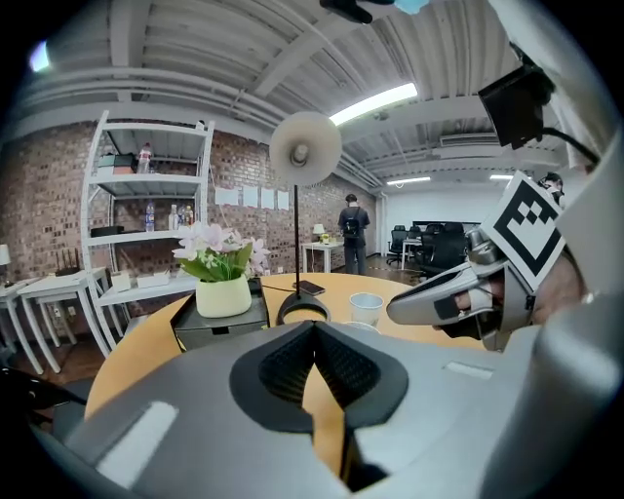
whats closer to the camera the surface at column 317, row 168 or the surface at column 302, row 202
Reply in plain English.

The closer one is the surface at column 317, row 168.

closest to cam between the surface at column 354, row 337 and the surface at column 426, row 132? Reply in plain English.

the surface at column 354, row 337

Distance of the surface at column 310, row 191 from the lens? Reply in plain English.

Depth: 265 centimeters.

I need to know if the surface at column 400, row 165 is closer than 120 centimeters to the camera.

no

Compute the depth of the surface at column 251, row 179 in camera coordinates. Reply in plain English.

Somewhere near 181 centimeters.

